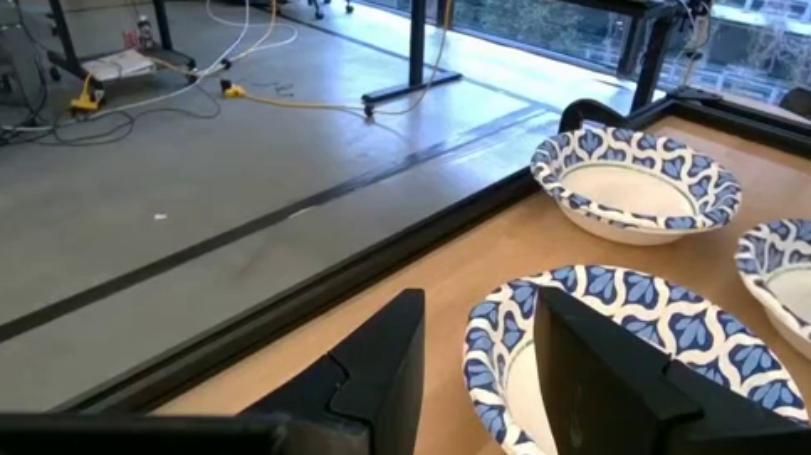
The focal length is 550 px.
How far the fingers are from the blue-and-white patterned paper bowl at pixel (654, 306), in cm? Return JSON.
Answer:
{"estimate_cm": 30}
